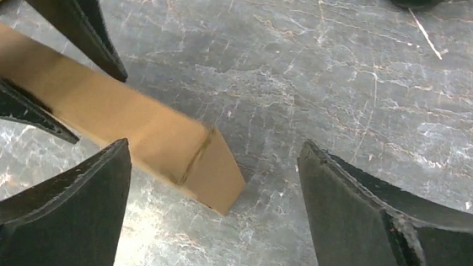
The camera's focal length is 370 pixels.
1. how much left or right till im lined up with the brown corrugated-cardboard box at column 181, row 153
Left: 15 millimeters.
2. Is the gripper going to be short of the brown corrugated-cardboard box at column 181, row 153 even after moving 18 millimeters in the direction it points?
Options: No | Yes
No
